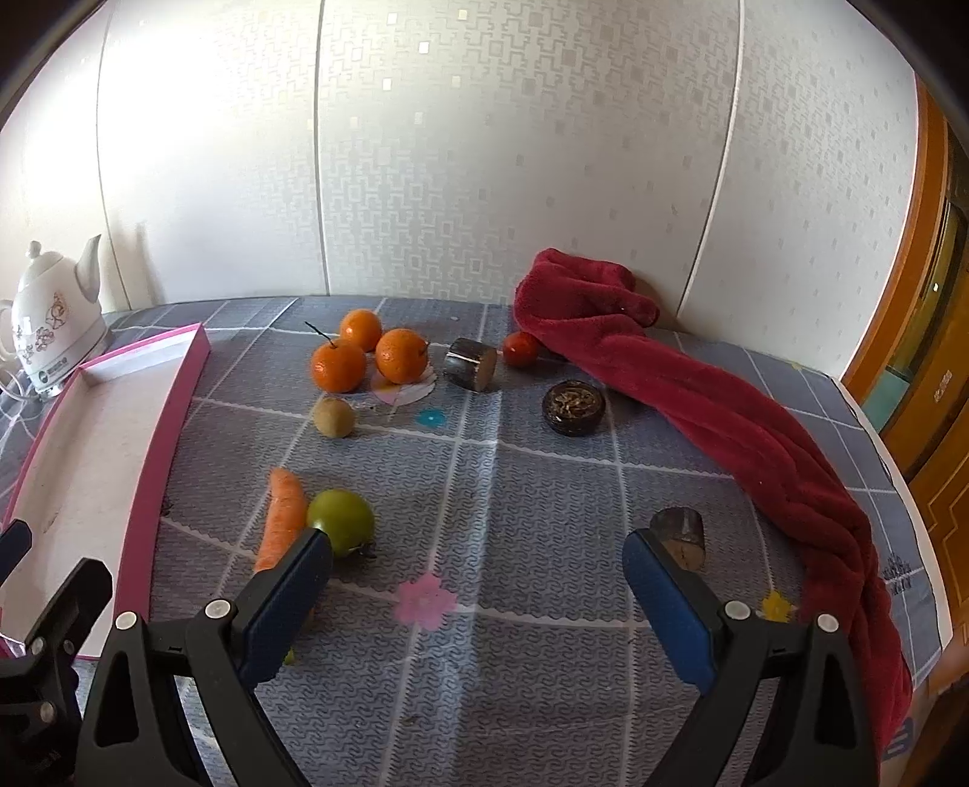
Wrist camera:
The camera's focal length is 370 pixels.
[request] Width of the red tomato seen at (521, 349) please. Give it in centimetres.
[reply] Around 3cm.
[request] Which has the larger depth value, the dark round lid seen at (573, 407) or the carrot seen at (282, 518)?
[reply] The dark round lid.
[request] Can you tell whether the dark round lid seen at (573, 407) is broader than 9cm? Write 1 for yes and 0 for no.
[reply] 0
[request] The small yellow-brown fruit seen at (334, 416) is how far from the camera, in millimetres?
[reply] Around 216mm.
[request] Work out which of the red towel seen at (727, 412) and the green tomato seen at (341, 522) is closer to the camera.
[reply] The green tomato.
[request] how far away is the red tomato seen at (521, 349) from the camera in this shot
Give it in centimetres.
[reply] Around 28cm.
